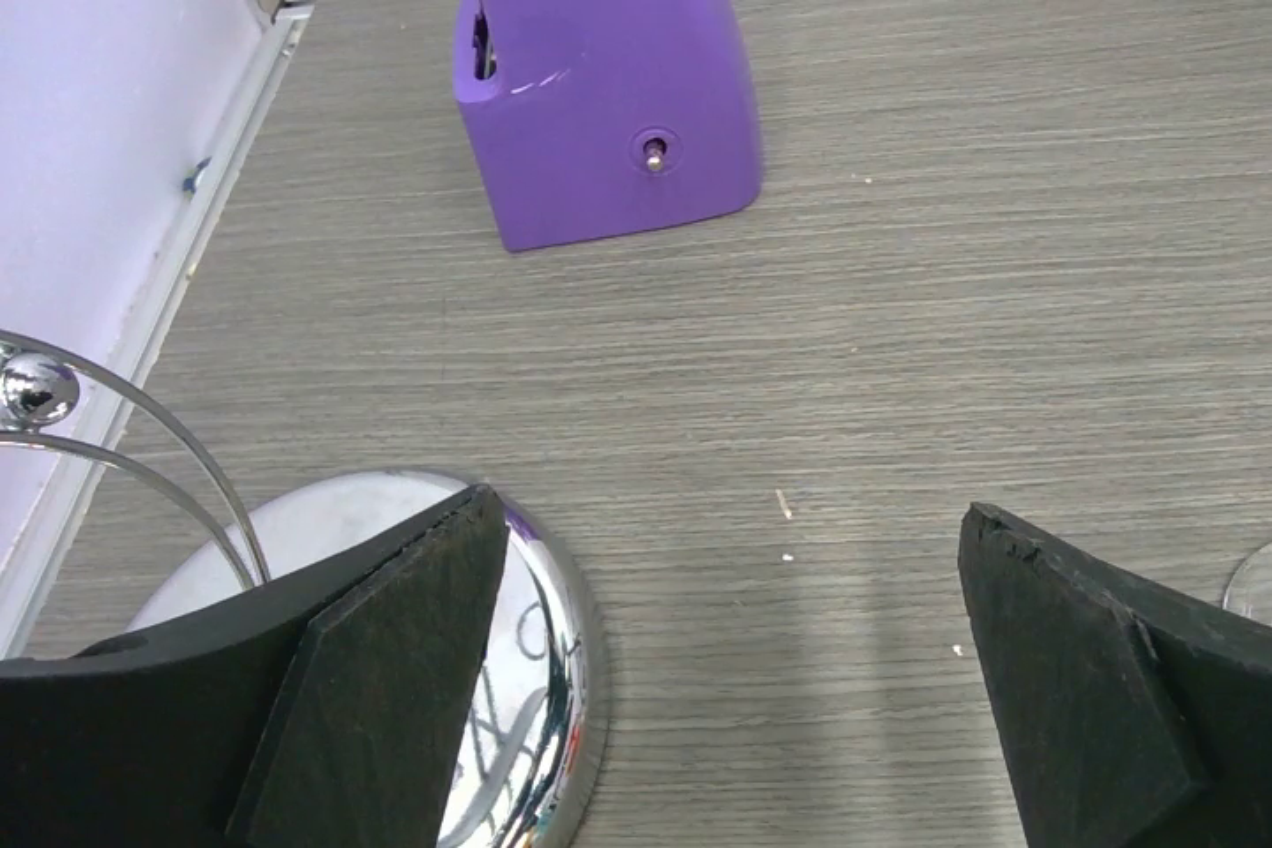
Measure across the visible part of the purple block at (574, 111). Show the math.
Real size ≈ 10.2 cm
Endpoints: (467, 129), (751, 83)
Apparent size = √((751 − 467)² + (129 − 83)²) = 288 px
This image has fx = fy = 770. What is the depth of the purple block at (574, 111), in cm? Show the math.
Depth = focal length × real size ÷ apparent size = 770 × 10.2 ÷ 288 = 27.3 cm
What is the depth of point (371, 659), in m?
0.097
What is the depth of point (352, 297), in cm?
30.3
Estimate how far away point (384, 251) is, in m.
0.314
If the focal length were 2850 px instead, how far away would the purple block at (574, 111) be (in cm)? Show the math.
Depth = focal length × real size ÷ apparent size = 2850 × 10.2 ÷ 288 = 100.9 cm
